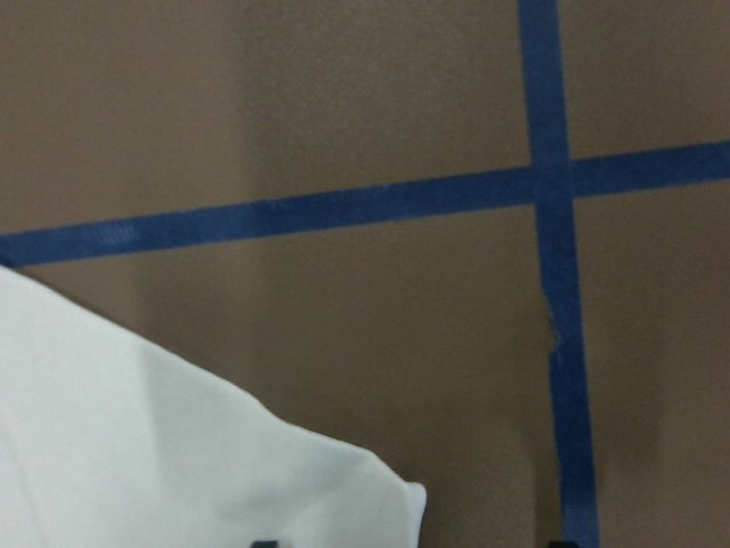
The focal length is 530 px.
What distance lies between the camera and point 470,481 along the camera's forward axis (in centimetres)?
15.1

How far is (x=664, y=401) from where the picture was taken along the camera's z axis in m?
0.145

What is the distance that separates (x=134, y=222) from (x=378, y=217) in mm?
69

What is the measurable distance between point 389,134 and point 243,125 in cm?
4.0

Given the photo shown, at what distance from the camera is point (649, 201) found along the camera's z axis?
0.459ft

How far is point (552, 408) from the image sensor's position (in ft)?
0.482

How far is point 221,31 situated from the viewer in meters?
0.141

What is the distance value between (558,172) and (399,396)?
75 mm

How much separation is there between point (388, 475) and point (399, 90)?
10.5 centimetres

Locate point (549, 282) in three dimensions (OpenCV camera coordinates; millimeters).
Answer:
(50, 3, 143)

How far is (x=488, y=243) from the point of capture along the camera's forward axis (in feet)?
0.470

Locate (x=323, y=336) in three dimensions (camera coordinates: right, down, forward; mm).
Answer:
(-12, 18, 149)

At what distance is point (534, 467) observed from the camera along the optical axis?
0.149 metres

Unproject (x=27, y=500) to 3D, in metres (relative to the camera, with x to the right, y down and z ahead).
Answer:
(-0.101, 0.068, 0.157)

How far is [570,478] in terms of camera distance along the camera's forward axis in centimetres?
14.9

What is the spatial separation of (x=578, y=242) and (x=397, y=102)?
2.42 inches

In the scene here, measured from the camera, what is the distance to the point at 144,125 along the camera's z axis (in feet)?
0.477

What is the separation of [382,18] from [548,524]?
0.147 m
